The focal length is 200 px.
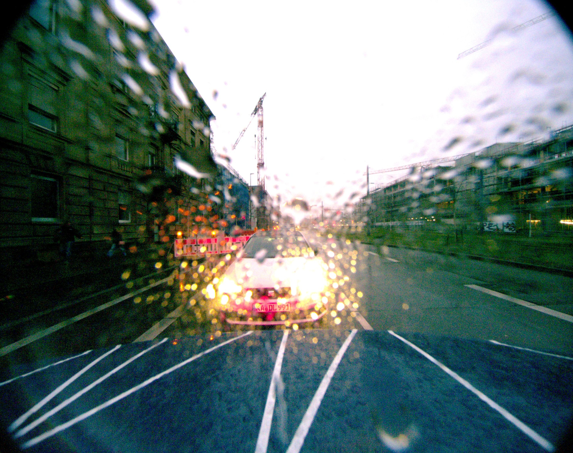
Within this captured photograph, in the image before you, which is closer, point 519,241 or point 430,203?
point 519,241

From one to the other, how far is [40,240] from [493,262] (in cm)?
1679

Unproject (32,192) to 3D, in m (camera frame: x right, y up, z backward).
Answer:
(-9.72, 1.38, -7.67)

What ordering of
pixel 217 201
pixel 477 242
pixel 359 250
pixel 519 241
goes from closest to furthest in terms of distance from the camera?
1. pixel 359 250
2. pixel 477 242
3. pixel 519 241
4. pixel 217 201

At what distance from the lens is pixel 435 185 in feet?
210

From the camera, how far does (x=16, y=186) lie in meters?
6.96

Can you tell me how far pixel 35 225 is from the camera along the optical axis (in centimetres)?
745

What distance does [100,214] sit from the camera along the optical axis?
9.95 metres

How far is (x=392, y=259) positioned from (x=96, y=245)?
1401 cm

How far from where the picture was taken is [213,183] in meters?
25.2

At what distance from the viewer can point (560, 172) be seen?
34.3 meters

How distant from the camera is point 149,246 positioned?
14311mm

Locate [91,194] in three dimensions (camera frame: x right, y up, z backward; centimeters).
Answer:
(-932, 162, -956)

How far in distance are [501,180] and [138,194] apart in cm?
6612

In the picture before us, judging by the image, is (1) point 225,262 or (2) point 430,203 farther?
(2) point 430,203

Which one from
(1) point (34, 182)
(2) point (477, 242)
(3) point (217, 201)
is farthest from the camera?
(3) point (217, 201)

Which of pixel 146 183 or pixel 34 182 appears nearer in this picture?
pixel 34 182

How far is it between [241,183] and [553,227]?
57008 mm

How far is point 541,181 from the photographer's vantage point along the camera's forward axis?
36997mm

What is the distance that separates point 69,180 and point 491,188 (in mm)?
67951

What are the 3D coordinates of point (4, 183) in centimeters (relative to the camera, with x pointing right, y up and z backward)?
(-940, 151, -668)

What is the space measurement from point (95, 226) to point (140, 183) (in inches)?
153

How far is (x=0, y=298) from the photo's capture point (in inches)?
186
